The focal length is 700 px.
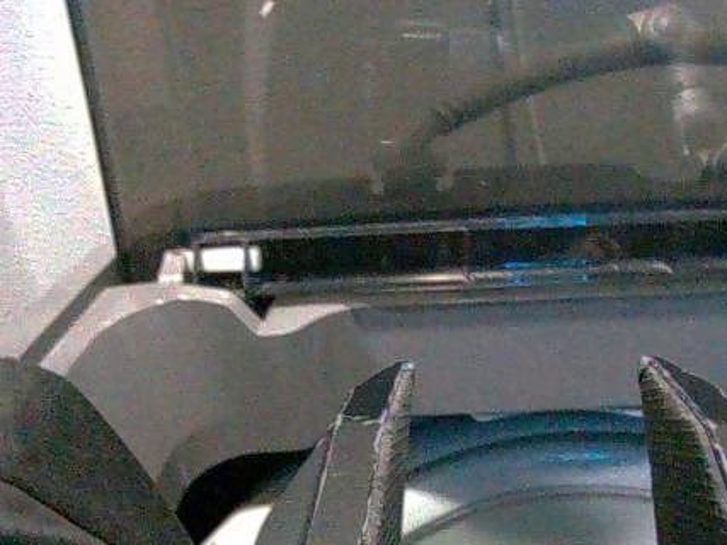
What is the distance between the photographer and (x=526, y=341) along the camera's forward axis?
33.5cm

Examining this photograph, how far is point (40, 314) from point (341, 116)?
0.16 m

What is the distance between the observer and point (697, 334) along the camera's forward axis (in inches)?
12.78

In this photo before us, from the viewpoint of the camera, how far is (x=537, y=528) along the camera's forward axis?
422 millimetres

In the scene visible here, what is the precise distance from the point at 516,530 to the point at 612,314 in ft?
0.58

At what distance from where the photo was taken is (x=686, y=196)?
34.3cm

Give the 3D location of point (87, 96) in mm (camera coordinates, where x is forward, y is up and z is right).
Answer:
(325, 78, -121)

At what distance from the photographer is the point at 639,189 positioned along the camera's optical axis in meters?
0.34

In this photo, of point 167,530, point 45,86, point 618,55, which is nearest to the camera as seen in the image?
point 167,530

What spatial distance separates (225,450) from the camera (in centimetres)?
33.6

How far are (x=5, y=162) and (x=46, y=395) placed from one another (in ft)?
1.19

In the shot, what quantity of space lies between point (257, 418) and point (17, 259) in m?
0.33

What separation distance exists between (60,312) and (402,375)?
9.30 inches

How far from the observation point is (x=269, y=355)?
33.1cm

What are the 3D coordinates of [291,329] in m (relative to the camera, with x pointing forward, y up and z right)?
(0.330, -0.027, -0.033)

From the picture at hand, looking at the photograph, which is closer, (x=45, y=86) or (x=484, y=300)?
(x=484, y=300)

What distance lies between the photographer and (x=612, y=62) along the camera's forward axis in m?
0.32

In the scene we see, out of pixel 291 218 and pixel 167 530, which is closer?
pixel 167 530

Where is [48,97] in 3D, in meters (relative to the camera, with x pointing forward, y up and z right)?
(0.540, 0.127, -0.228)

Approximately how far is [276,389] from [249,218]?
84 millimetres

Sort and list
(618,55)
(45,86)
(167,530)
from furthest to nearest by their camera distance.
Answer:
(45,86)
(618,55)
(167,530)

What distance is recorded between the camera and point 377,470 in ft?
0.26

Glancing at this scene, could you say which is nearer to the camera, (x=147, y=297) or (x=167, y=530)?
(x=167, y=530)
